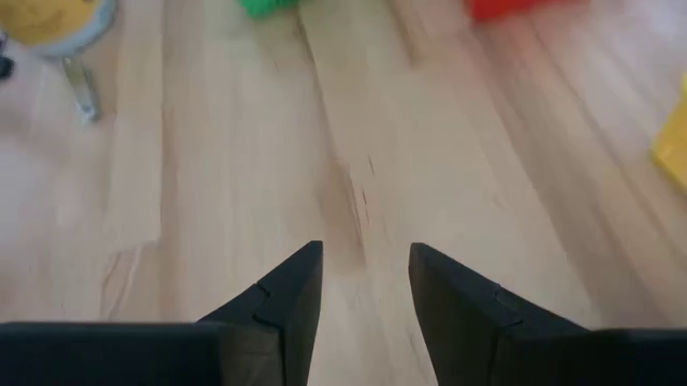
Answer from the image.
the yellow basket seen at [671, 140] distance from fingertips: 7.5 inches
